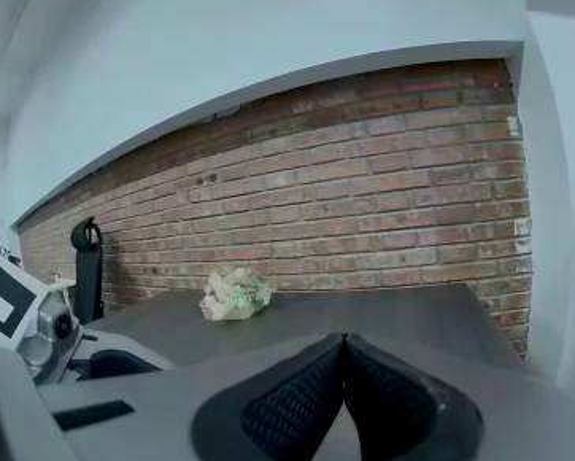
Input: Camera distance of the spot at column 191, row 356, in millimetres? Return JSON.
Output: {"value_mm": 505}
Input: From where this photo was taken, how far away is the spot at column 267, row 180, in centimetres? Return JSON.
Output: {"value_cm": 80.2}
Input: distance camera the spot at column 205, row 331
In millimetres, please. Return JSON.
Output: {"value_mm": 620}
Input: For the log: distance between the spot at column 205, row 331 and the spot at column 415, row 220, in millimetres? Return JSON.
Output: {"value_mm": 646}
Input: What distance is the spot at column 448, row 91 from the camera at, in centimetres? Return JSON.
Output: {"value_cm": 51.4}
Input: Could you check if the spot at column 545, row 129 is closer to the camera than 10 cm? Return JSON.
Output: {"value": false}
